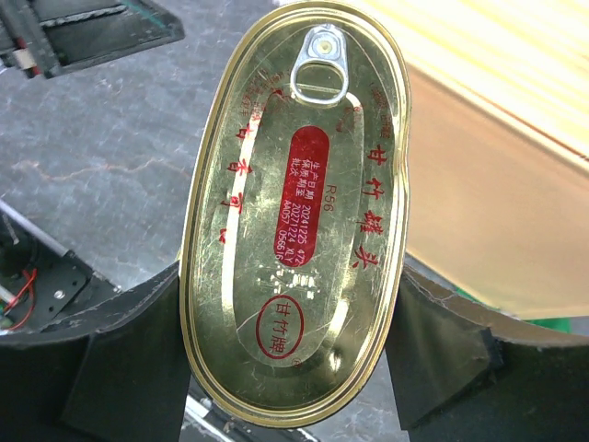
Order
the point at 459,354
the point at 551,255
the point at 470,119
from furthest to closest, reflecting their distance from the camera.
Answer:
the point at 551,255, the point at 470,119, the point at 459,354

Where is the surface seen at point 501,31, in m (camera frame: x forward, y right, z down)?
(0.271, 0.158, -0.145)

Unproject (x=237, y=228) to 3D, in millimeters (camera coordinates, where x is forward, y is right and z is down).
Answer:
(116, -18, 2)

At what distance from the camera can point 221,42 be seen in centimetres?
61.0

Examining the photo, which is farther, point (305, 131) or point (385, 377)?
point (385, 377)

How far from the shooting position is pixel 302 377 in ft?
0.35

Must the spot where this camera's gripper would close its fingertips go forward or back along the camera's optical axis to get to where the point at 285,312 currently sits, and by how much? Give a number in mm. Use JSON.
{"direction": "back", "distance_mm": 39}

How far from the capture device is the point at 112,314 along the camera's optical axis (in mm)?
84

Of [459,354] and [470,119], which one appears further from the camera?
[470,119]

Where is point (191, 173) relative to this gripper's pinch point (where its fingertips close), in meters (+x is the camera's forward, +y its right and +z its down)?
(0.385, -0.151, -0.089)

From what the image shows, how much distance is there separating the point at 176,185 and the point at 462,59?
15.91 inches

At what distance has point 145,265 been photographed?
0.49 m

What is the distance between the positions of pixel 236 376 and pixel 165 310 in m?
0.03

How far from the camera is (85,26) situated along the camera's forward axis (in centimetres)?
20.0

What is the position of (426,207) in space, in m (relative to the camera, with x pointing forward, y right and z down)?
(0.399, 0.147, -0.016)

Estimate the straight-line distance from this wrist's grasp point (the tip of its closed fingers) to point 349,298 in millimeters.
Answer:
43

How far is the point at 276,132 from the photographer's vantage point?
4.82 inches

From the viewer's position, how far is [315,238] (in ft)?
0.38

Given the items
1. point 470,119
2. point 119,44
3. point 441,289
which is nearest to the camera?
point 441,289

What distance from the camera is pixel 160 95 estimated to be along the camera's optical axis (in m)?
0.57

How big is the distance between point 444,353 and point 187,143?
0.53 meters

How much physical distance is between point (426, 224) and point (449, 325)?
37.2 cm

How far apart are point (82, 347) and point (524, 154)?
0.29 meters

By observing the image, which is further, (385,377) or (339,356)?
(385,377)

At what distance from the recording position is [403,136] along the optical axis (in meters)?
0.12

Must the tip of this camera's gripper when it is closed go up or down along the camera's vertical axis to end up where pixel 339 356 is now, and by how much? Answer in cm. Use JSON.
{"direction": "down", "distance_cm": 2.4}

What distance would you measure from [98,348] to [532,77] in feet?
1.03
